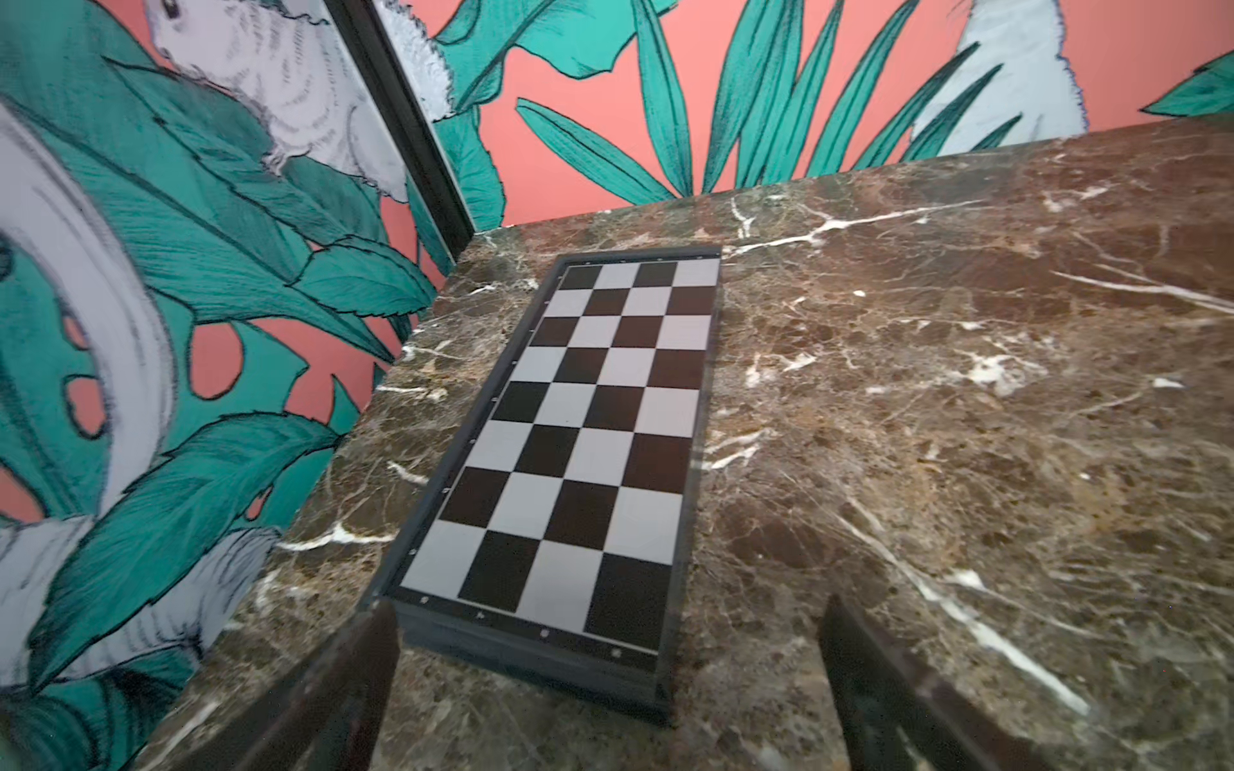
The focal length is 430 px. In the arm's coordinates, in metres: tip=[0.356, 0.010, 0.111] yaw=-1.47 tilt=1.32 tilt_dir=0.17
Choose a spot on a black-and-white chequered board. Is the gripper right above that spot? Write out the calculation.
Black-and-white chequered board: at (587, 434)
Going straight down, the gripper lands at: (662, 732)
Offset right in the picture ~ -0.020 m
Offset up in the picture ~ 0.103 m
Picture right, in the arm's axes = (cos(yaw), sin(yaw)) = (cos(-1.47), sin(-1.47)) = (0.101, -0.995)
Picture up, in the arm's axes = (-sin(yaw), cos(yaw)) = (0.995, 0.101)
Move = offset right * picture right + offset up * picture up = -0.020 * (0.101, -0.995) + 0.103 * (0.995, 0.101) = (0.100, 0.030) m
Goal = tip + move = (0.356, 0.010) + (0.100, 0.030) = (0.456, 0.040) m
Distance to move = sqrt(0.100**2 + 0.030**2) = 0.104 m
Lined up (within 0.02 m)? 0.104 >= 0.02, so no
